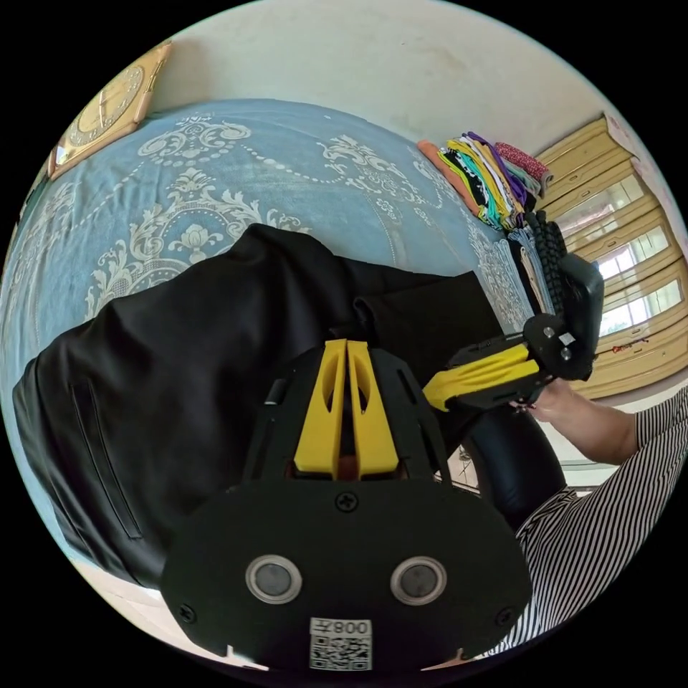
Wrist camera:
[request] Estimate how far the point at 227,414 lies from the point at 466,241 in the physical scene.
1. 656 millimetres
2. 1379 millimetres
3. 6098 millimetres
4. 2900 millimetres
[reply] 1.
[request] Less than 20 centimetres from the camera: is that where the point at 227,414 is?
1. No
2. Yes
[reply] 2.
